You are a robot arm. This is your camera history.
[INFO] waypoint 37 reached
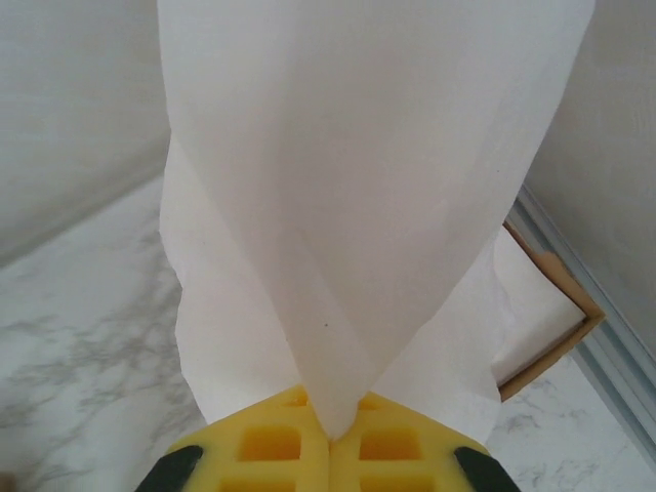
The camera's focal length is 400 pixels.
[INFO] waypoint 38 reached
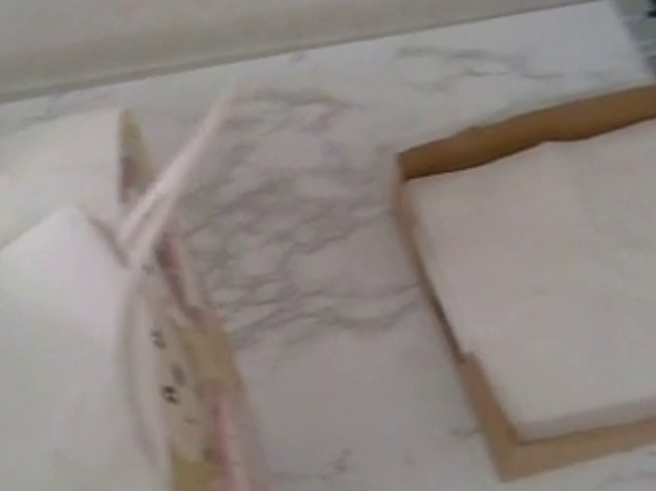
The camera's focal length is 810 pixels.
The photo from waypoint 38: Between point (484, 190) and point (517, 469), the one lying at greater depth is point (484, 190).
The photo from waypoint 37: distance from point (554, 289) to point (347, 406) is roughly 30.7 centimeters
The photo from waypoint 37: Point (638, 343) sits 33.5 centimeters from the camera.
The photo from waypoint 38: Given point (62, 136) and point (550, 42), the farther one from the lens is point (550, 42).
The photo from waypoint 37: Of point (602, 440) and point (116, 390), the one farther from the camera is point (116, 390).
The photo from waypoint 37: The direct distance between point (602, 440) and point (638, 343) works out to 8.6 centimeters.
